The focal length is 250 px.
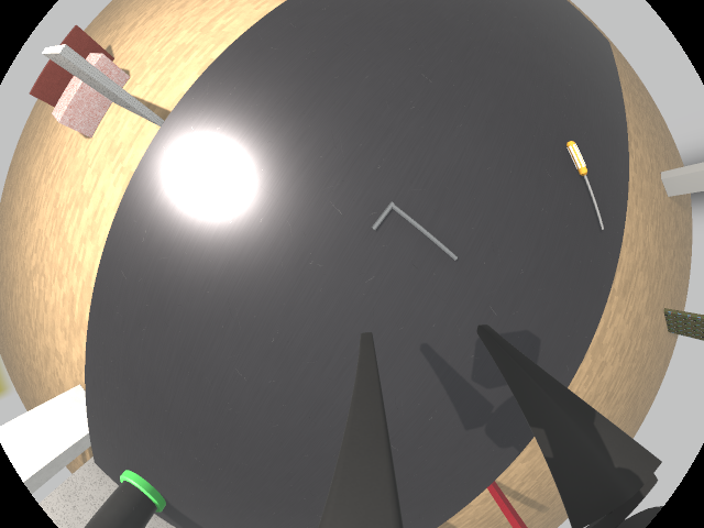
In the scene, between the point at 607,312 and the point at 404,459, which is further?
the point at 607,312

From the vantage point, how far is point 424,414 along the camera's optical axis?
185 millimetres

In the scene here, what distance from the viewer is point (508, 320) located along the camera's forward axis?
0.186m

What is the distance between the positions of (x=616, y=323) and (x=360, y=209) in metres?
1.883

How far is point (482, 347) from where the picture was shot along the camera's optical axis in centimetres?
18.6

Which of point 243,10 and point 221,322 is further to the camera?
point 243,10

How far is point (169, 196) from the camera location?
0.170 metres

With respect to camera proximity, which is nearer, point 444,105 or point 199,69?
point 444,105

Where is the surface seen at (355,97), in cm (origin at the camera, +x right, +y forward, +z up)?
(0.3, 17.5, 14.1)

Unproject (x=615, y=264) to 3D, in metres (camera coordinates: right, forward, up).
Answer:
(0.356, 0.194, -0.001)

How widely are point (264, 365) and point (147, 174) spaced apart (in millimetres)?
211

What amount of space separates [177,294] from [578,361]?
0.438 metres

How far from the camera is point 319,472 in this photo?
0.183 m

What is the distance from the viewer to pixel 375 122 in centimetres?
17.6

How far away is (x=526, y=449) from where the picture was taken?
86.9cm

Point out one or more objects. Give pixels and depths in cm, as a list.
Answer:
- screwdriver (582,172): 17.8 cm
- hex key (415,223): 17.7 cm

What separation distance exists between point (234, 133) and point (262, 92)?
46 mm

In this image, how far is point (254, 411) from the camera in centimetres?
17.9
